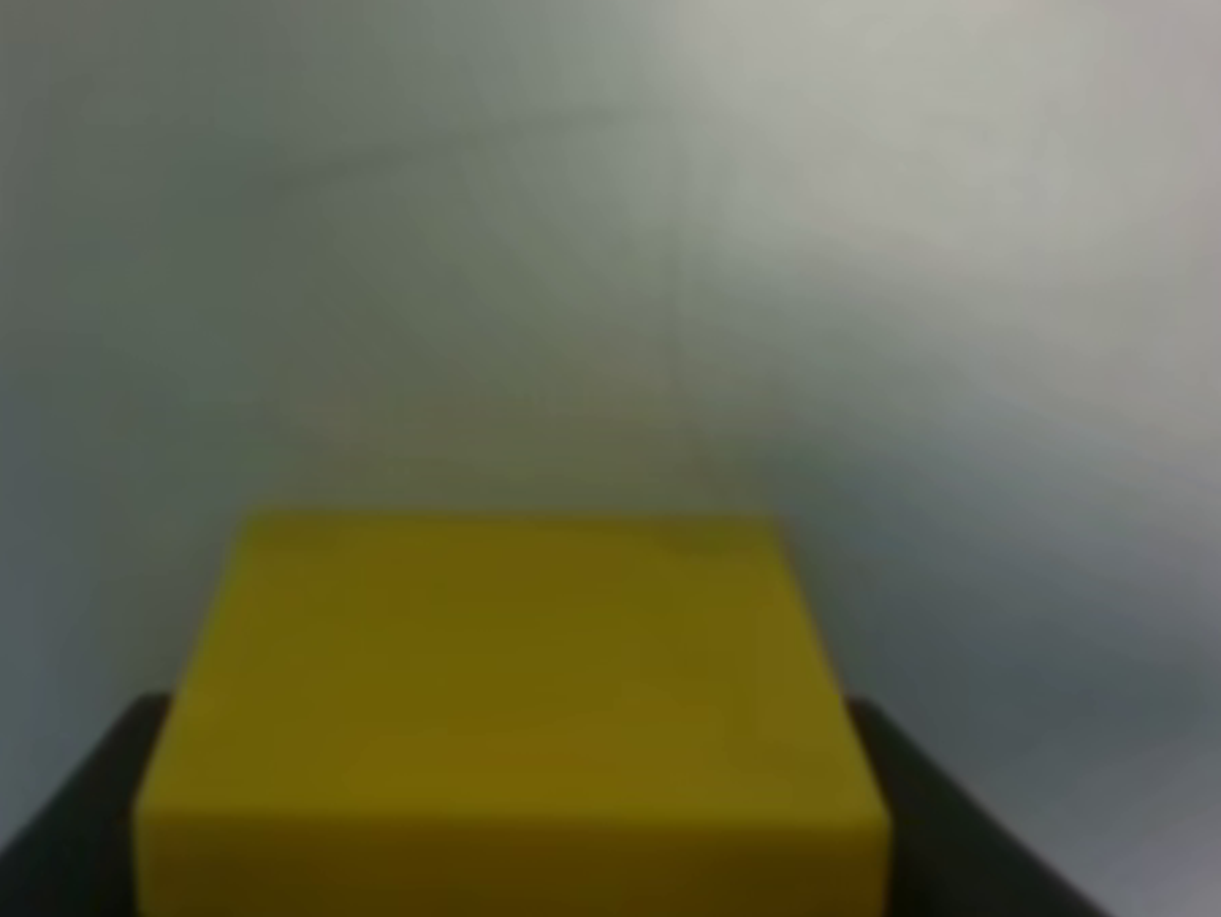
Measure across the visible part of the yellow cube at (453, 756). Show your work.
Real size ≈ 4.3 cm
Edges: (156, 756), (861, 756)
Apparent size = 861 − 156 = 705 px
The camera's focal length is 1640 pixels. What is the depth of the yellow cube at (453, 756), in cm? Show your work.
Depth = focal length × real size / apparent size = 1640 × 4.3 / 705 = 10.0 cm
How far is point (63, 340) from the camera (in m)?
0.127
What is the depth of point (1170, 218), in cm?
12.2
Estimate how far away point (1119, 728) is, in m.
0.137
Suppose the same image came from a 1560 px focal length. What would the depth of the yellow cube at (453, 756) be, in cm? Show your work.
Depth = focal length × real size / apparent size = 1560 × 4.3 / 705 = 9.5 cm
